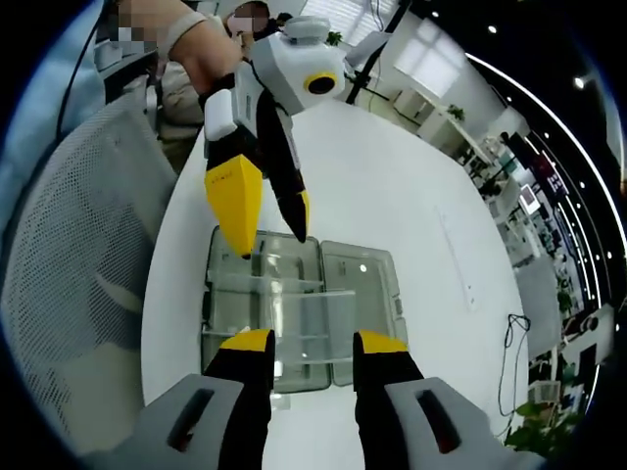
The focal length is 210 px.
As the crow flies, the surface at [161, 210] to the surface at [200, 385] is 26.9 centimeters.
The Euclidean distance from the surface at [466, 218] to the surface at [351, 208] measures 49.0 centimeters.
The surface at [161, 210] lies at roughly 23.1 centimeters from the camera.
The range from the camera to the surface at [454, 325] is 30.8 centimeters.
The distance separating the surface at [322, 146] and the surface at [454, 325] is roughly 45.9 centimeters.
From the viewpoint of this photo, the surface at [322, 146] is 41.7 centimeters away.
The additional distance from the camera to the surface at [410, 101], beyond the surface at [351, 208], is 304.2 centimeters.
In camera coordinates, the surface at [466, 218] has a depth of 55.2 centimeters.
